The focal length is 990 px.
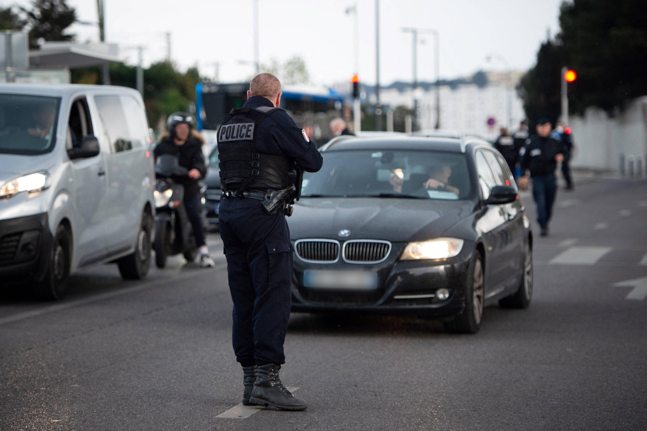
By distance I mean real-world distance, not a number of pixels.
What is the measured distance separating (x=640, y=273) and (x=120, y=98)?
646 centimetres

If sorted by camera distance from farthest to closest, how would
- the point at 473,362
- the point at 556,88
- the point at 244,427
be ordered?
the point at 556,88 → the point at 473,362 → the point at 244,427

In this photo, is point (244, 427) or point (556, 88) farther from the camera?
point (556, 88)

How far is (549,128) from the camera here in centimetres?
1764

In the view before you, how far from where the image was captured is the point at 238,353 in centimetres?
533

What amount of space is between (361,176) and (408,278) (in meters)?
1.63

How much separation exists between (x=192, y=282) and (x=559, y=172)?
44.6 m

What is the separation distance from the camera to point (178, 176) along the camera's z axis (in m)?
12.6

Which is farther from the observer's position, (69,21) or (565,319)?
(69,21)

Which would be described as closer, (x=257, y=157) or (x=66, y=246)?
(x=257, y=157)

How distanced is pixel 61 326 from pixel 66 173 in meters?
1.88

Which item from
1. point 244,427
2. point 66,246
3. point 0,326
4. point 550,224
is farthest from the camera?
point 550,224

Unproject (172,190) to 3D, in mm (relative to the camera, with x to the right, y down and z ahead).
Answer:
(-1905, -311, 12539)

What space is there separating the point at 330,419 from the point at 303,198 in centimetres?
371

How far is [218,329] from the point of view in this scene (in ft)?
26.2

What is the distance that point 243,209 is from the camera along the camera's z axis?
5184 millimetres

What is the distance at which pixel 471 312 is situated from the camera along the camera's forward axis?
7.61 metres

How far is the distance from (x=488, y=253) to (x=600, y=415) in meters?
2.93

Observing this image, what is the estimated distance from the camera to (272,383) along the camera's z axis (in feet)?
17.1

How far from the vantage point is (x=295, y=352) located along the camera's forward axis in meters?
6.96

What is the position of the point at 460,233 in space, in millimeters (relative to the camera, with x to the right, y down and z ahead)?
(1049, 138, 7582)

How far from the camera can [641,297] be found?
9.92 m

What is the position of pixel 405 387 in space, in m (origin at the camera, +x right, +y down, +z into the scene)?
(0.48, 1.01, 5.86)
